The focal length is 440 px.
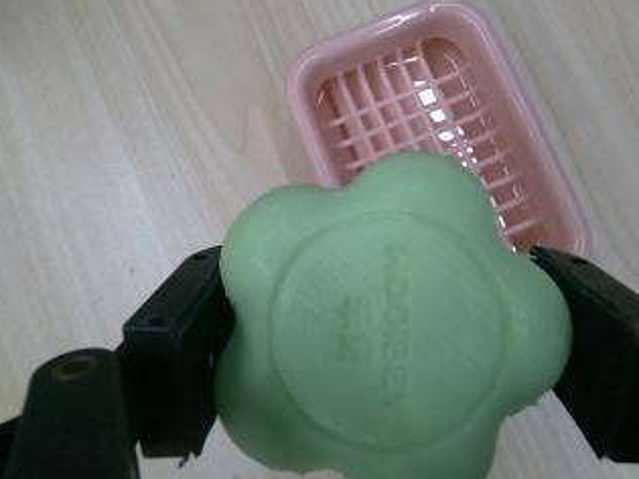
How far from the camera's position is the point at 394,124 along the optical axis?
0.175 m

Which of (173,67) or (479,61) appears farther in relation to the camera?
(173,67)

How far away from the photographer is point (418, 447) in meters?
0.068

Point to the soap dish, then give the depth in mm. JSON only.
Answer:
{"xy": [437, 118], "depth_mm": 178}

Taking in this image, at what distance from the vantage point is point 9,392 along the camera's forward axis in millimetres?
196

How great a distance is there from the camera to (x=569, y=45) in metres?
0.193

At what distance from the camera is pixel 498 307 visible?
68mm

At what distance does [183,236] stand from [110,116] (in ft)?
0.220

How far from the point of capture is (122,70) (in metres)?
0.209

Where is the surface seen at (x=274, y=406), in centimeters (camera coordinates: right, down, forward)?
(-0.7, 2.7, 7.2)

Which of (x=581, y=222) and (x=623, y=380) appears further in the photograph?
(x=581, y=222)

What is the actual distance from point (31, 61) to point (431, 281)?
230mm

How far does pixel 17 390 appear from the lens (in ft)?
0.644

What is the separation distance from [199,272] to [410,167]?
0.140 feet

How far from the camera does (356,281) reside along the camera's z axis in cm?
6.8

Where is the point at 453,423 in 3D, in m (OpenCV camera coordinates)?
(0.021, 0.029, 0.067)

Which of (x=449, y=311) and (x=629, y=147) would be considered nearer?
(x=449, y=311)

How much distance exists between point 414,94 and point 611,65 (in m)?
0.095
